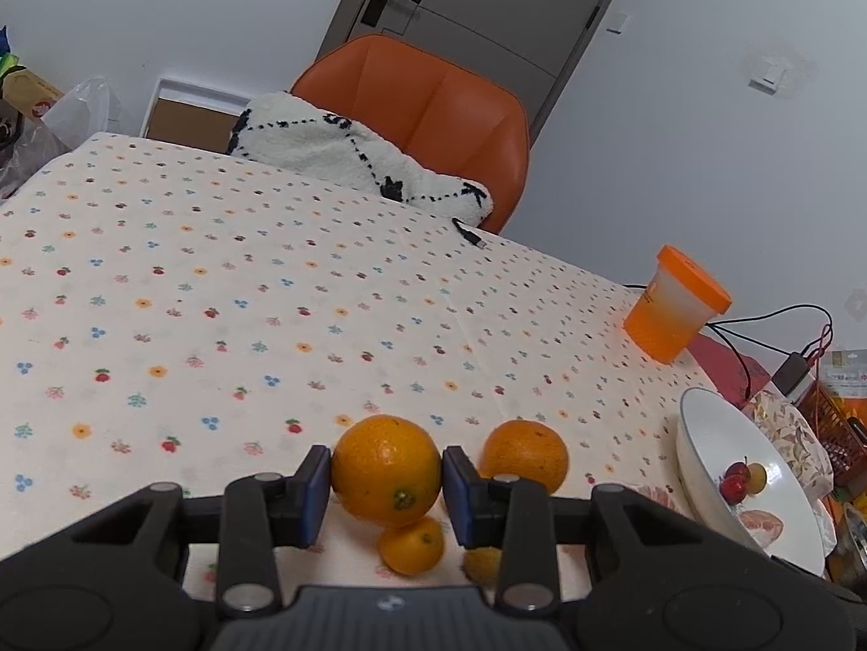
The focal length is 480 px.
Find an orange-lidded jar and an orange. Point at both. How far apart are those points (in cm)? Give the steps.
Orange-lidded jar: pixel (684, 295), depth ≈ 42.9 cm
Orange: pixel (385, 472), depth ≈ 13.8 cm
Difference across the image ≈ 32.0 cm
Depth difference = 42.9 − 13.8 = 29.1 cm
Straight-line distance = √(difference across the image² + depth difference²) = √(32.0² + 29.1²) = 43.3 cm
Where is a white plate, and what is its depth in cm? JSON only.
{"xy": [716, 435], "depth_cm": 35.6}
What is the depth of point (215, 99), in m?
1.36
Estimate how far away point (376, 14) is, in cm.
129.2
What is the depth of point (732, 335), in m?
0.89
